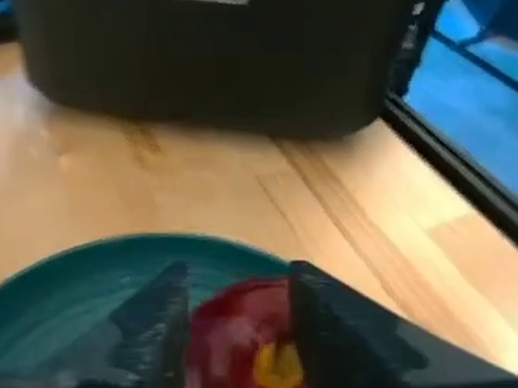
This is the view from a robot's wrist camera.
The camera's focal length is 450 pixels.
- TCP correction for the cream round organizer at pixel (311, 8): No cream round organizer in this image.
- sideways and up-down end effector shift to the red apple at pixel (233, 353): 0 mm to the left, 22 mm down.
